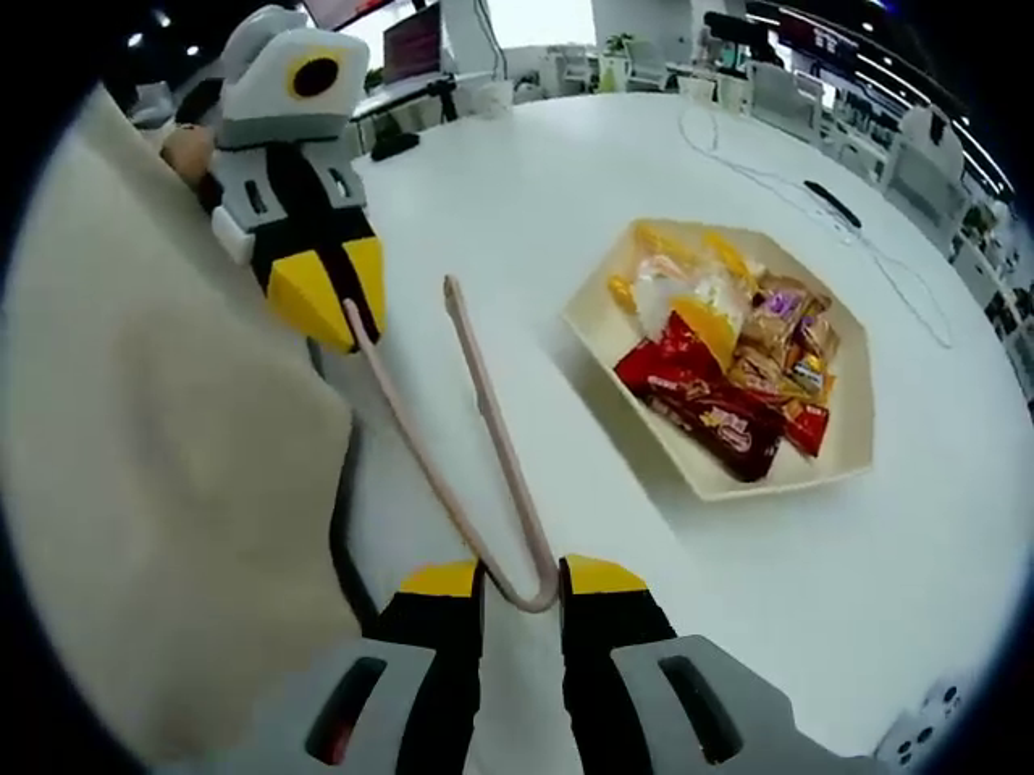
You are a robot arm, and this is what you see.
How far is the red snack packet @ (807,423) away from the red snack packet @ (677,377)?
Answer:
8.3 cm
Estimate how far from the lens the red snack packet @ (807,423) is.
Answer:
13.9 cm
